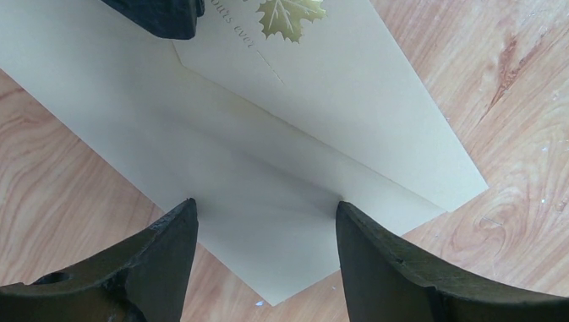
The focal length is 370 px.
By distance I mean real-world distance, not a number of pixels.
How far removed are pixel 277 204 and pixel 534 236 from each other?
0.113 m

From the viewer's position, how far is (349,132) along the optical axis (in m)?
0.136

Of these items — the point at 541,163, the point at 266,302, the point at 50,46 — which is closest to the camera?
the point at 50,46

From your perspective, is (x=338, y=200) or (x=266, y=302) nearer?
(x=338, y=200)

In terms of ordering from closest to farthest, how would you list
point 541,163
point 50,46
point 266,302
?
point 50,46, point 541,163, point 266,302

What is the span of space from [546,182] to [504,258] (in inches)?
1.56

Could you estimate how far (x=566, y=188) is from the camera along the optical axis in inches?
5.89

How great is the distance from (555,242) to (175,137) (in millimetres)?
167

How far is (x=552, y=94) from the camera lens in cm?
13.2

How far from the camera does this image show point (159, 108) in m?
0.131

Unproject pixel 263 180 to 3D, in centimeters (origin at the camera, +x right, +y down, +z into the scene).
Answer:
(-0.9, 0.8, 14.5)

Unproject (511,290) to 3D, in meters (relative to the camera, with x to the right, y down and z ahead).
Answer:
(0.043, 0.024, 0.070)

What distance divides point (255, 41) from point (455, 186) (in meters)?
0.096

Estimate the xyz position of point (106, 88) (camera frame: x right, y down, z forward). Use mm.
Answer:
(-63, -26, 127)

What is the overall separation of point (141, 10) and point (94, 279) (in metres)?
0.070

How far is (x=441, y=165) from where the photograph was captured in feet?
0.469

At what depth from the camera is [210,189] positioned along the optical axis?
0.481 ft

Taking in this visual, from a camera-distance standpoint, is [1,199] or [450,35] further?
[1,199]

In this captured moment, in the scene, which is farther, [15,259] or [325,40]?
[15,259]

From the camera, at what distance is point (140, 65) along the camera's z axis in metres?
0.124

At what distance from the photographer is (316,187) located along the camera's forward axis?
14.7 centimetres

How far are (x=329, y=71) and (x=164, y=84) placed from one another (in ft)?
0.188

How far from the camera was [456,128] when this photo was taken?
0.449ft
